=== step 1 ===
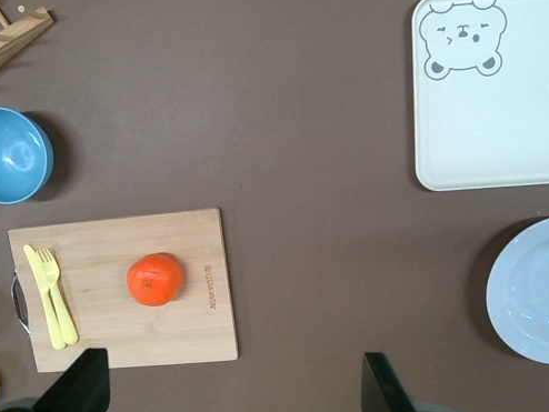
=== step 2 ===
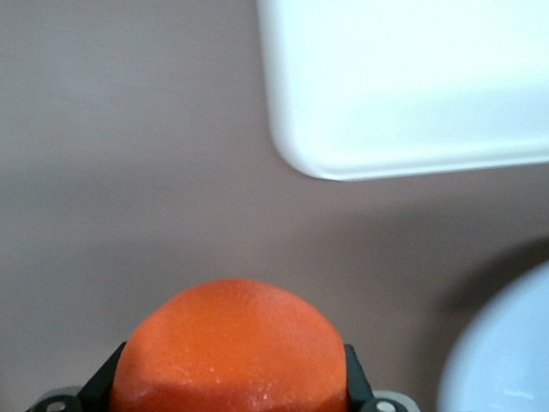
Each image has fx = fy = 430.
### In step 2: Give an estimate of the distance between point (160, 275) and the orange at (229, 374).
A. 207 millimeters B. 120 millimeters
A.

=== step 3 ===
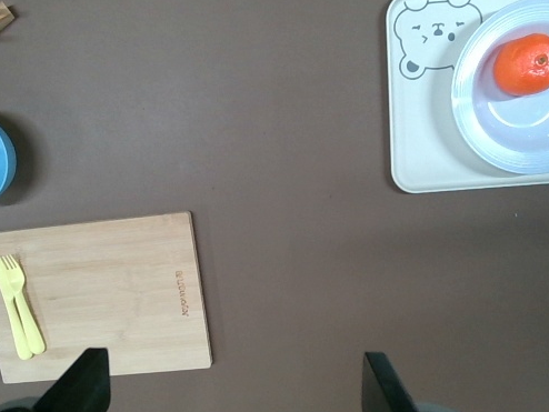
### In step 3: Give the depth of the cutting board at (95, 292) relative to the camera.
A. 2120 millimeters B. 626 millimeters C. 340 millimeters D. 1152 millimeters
B.

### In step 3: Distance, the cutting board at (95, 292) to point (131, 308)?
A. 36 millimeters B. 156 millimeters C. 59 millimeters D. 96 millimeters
C.

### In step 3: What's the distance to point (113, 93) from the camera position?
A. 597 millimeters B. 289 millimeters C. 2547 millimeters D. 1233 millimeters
A.

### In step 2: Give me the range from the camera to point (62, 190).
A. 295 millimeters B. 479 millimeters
A.

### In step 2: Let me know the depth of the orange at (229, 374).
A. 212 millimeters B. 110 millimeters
B.

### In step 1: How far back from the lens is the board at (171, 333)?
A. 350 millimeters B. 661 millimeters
B.

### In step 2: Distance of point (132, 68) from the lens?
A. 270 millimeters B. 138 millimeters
A.

